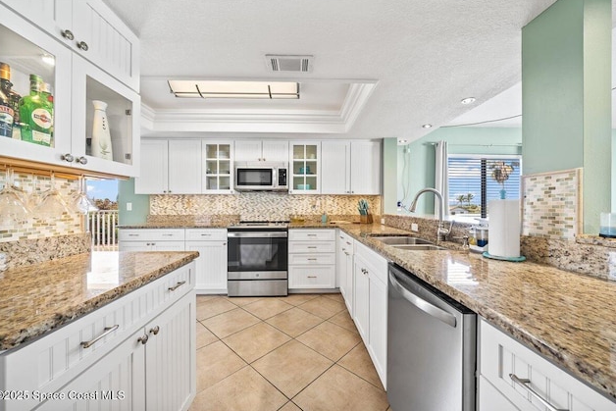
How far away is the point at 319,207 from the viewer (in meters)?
3.95

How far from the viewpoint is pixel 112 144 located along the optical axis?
4.27 feet

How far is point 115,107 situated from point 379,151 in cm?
323

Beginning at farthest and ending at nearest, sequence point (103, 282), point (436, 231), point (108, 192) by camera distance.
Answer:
1. point (108, 192)
2. point (436, 231)
3. point (103, 282)

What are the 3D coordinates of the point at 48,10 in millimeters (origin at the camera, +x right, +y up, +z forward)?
(-1020, 768, 940)

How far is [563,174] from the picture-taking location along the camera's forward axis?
119cm

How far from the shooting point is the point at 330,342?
2135mm

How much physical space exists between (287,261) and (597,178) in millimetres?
2772

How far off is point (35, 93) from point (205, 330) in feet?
7.14

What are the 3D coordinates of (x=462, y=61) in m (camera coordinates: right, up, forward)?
(1.10, 1.03, 1.73)

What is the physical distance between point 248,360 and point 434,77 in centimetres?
268

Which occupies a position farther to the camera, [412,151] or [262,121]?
[412,151]

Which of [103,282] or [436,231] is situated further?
[436,231]

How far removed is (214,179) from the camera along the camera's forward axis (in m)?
3.61

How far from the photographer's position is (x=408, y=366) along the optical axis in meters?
1.20

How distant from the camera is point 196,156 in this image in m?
3.52

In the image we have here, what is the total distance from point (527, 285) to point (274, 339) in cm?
192

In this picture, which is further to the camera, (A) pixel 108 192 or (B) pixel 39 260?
(A) pixel 108 192

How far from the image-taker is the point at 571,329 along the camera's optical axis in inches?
23.4

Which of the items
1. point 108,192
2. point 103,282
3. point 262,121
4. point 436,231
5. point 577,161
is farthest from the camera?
point 108,192

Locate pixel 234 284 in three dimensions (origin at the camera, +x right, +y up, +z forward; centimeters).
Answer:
(-96, -103, 316)

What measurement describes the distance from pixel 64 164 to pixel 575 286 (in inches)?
80.2

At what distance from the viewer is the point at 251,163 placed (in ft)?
11.3
